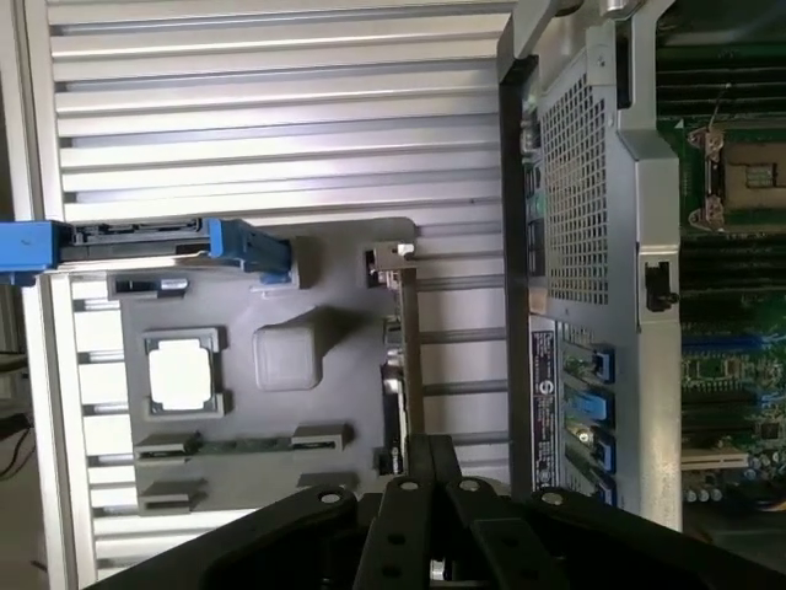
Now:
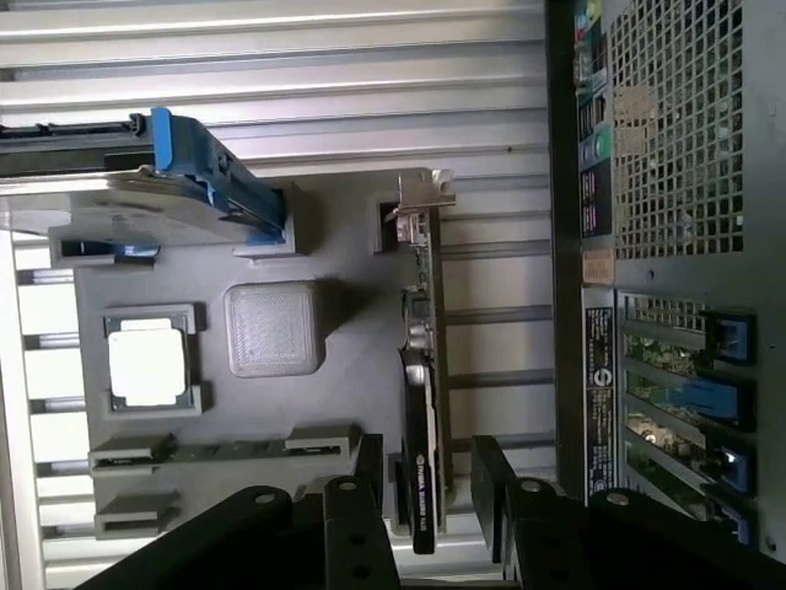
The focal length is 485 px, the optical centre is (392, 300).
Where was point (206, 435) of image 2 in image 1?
[227, 433]
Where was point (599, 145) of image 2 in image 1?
[538, 205]
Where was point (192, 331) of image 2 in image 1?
[216, 349]
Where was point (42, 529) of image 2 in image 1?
[92, 509]
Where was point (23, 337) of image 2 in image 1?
[77, 353]
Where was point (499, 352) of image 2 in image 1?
[465, 365]
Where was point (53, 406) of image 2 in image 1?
[100, 409]
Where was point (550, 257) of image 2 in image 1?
[504, 290]
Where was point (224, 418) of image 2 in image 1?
[241, 419]
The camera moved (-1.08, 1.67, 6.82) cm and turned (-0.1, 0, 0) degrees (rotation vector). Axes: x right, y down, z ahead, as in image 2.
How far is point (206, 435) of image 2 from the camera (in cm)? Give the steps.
Match in image 1: (227, 433)
Lens distortion: small
Corrected for the turn = (227, 433) rotated by (0.1, 0, 0) degrees = (227, 432)
Parallax in x = 227 − 206 = 21 px
Pixels from centre = 227 − 392 = -165 px
Depth = (focal length × move right − pixels from centre × move ahead) ÷ parallax = (485 × (-1.08) − (-165) × 6.82) ÷ 21 = (-523.8 − (-1125.3)) ÷ 21 = 601.5 ÷ 21 = 28.6 cm
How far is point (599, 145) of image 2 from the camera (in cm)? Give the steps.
Match in image 1: (538, 205)
Lens distortion: small
Corrected for the turn = (538, 205) rotated by (0.1, 0, 0) degrees = (538, 204)
Parallax in x = 538 − 599 = -61 px
Pixels from centre = 538 − 392 = 146 px
Depth = (focal length × move right − pixels from centre × move ahead) ÷ parallax = (485 × (-1.08) − 146 × 6.82) ÷ (-61) = (-523.8 − 995.72) ÷ (-61) = -1519.52 ÷ (-61) = 24.9 cm
